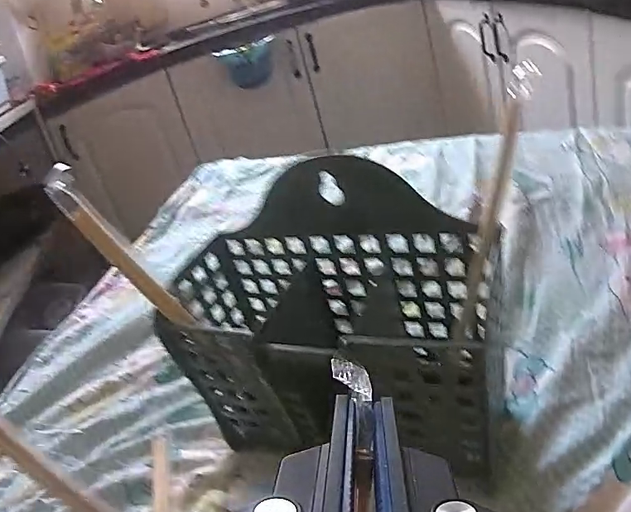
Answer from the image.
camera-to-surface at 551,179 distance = 49 cm.
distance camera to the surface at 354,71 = 152 cm.
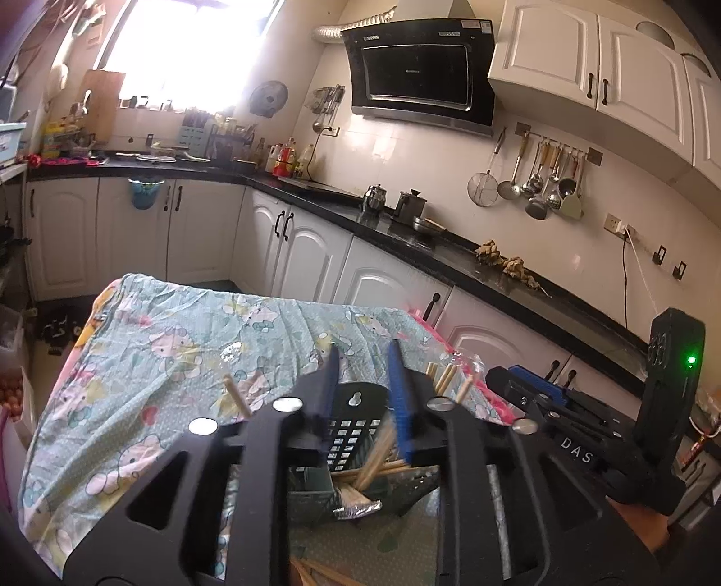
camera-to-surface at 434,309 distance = 78 cm.
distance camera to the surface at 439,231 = 108 cm.
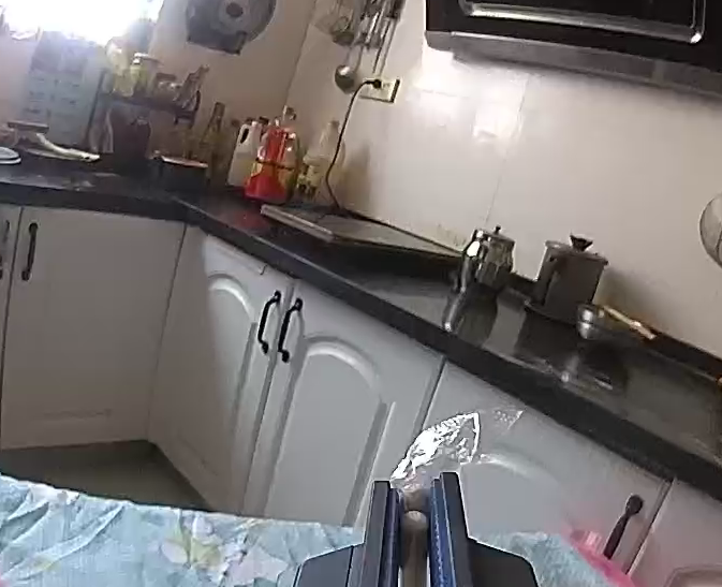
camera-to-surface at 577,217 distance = 143 cm.
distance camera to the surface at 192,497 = 151 cm.
